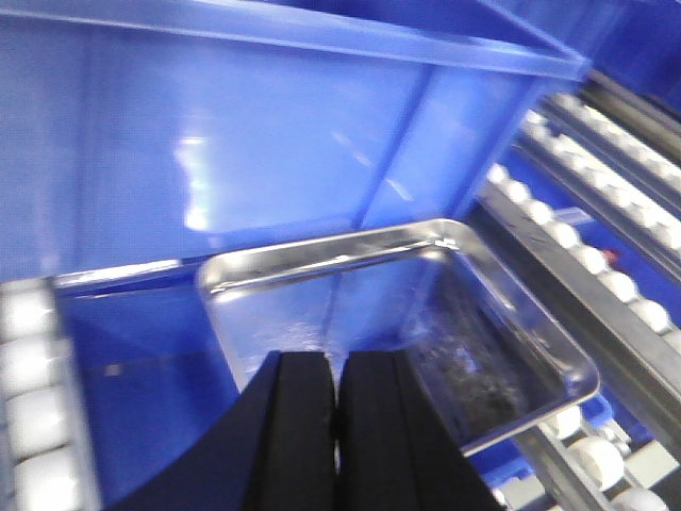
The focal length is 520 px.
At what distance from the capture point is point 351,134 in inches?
14.11

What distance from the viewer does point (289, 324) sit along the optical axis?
18.18 inches

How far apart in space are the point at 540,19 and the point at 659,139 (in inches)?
8.98

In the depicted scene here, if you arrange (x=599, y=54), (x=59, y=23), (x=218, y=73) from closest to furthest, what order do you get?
(x=59, y=23), (x=218, y=73), (x=599, y=54)

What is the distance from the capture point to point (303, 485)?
3.01 inches

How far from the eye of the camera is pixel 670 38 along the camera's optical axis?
84.6 centimetres

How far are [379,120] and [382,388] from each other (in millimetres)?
281

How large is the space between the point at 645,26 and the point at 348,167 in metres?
0.694

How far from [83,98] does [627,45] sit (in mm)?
865

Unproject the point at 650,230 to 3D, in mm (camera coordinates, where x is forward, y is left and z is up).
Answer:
(686, -417, 3)

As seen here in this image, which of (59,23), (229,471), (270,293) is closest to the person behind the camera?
(229,471)

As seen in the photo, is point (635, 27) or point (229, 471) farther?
point (635, 27)

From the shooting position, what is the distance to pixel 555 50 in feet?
1.220

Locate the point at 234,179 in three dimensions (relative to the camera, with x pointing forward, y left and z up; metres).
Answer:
(0.333, 0.060, 0.034)

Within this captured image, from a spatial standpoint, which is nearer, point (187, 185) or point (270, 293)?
point (187, 185)

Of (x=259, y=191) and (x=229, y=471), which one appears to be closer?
(x=229, y=471)

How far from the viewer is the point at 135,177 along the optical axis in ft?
0.970

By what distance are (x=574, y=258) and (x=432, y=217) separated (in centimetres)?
16.8

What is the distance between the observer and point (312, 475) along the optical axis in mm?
79

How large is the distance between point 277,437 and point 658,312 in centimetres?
49.4

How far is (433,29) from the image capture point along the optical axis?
437mm

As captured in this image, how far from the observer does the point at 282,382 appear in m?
0.101

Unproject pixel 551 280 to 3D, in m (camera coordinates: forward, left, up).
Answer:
(0.496, -0.210, -0.045)
